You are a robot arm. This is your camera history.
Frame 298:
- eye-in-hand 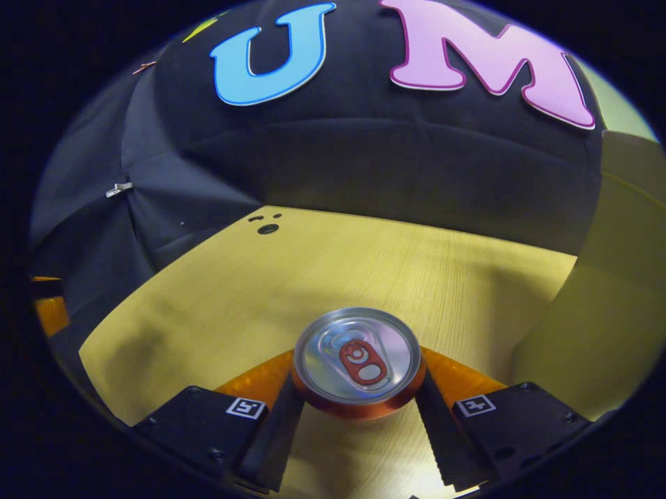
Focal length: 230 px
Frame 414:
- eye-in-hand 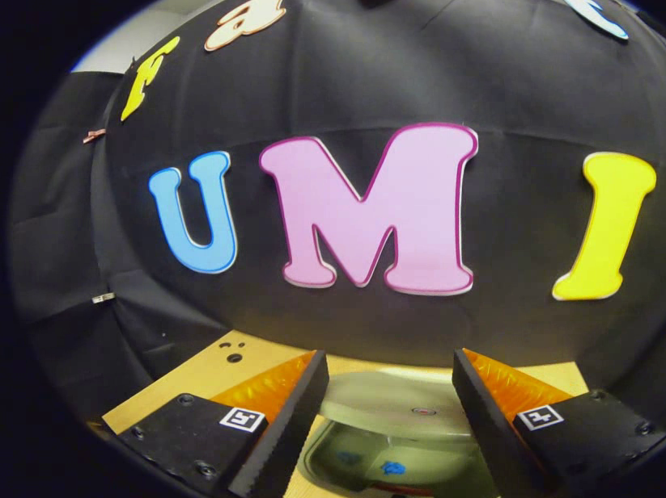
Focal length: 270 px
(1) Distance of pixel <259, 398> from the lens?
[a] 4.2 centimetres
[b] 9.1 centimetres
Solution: b
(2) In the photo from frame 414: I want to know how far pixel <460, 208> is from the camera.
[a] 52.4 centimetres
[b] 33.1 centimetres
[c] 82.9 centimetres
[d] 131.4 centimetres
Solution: b
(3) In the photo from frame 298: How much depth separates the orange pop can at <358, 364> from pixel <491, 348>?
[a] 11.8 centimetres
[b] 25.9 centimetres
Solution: a
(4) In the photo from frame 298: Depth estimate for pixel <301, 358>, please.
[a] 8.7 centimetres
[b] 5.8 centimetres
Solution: a
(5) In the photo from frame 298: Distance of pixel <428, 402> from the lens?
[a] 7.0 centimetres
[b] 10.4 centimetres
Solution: a
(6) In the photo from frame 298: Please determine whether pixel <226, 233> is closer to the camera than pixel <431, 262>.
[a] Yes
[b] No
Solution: b
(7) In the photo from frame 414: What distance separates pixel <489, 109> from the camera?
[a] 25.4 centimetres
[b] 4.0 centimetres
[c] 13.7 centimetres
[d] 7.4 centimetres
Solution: a
